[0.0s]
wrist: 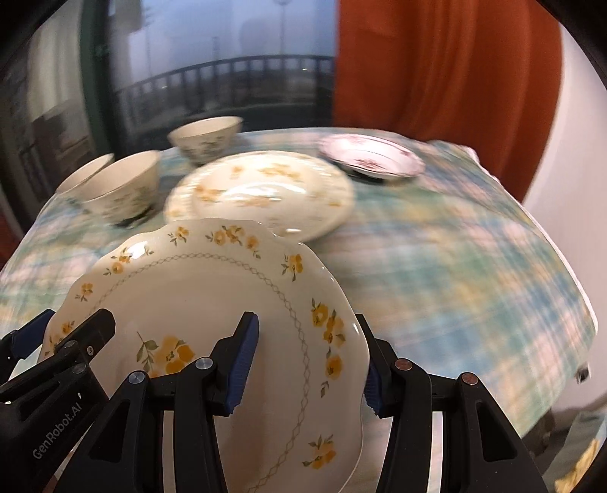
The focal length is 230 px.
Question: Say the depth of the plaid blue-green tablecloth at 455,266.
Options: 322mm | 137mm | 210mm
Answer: 210mm

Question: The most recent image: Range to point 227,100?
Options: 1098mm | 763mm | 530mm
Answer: 530mm

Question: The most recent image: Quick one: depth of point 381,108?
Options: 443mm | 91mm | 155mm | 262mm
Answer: 443mm

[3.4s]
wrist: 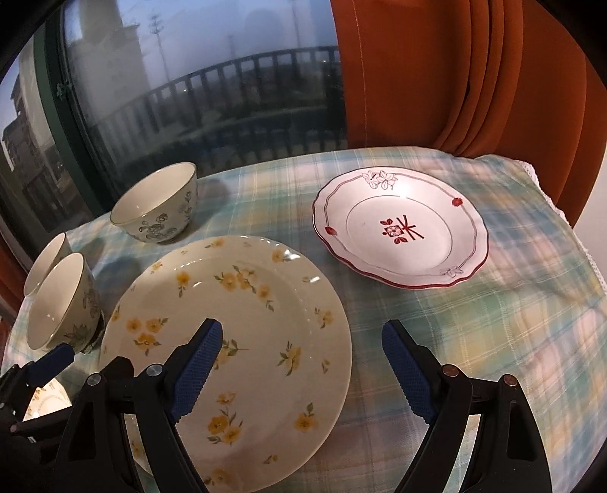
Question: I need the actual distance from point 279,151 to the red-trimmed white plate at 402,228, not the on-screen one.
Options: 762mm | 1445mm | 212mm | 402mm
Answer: 402mm

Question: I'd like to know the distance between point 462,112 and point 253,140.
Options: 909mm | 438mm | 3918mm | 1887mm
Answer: 438mm

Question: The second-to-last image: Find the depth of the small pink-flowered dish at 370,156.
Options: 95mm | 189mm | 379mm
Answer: 379mm

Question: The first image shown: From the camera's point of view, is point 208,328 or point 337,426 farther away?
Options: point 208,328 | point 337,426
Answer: point 208,328

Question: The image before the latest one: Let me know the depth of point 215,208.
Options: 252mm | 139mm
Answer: 252mm

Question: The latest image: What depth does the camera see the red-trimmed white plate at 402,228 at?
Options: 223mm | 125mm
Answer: 223mm

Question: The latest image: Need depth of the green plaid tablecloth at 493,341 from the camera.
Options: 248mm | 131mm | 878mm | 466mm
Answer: 131mm

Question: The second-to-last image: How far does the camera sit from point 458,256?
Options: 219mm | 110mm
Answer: 219mm

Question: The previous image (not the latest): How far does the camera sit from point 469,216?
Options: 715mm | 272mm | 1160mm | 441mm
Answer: 272mm

